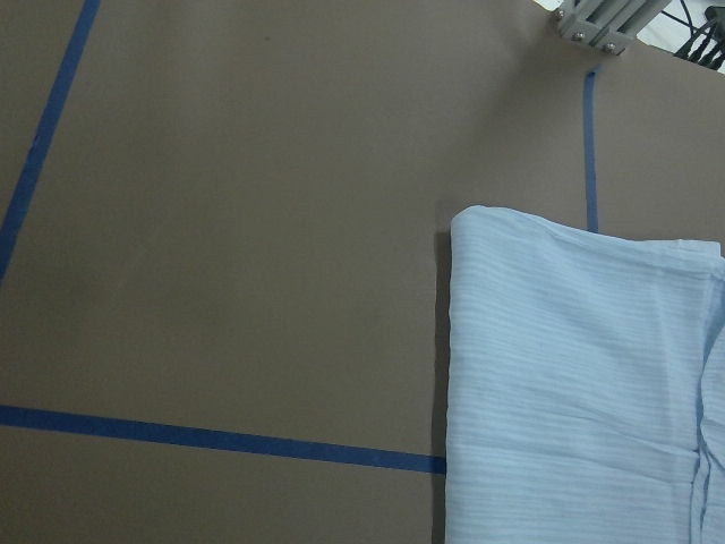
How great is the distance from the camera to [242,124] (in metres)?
0.361

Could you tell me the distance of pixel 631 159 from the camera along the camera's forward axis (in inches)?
17.75

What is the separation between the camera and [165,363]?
30.4 centimetres

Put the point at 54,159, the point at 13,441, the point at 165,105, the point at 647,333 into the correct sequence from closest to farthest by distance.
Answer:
1. the point at 13,441
2. the point at 54,159
3. the point at 165,105
4. the point at 647,333

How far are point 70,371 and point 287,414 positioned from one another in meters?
0.122

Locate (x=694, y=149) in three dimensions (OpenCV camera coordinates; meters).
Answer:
(0.301, -0.115, 0.477)

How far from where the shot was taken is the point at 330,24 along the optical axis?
406 millimetres

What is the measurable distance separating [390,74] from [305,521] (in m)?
0.319

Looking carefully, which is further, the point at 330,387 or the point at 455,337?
the point at 455,337

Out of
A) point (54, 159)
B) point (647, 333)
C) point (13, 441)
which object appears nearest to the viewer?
point (13, 441)

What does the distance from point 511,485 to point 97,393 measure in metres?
0.254

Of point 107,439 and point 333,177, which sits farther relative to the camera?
point 333,177

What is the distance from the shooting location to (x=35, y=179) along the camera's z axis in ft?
1.028

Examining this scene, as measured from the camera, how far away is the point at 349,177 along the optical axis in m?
0.371

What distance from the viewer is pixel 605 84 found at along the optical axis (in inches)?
18.45

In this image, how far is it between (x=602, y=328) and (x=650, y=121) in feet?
0.687

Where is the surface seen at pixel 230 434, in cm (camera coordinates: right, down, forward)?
(-7.6, 9.1, 30.2)

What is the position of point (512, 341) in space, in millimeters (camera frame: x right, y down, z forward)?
(104, 46, 367)

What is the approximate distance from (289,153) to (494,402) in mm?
218

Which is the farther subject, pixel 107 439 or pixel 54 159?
pixel 54 159

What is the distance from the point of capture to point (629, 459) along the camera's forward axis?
365 millimetres

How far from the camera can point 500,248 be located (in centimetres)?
38.4

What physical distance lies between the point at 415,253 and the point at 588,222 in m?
0.154
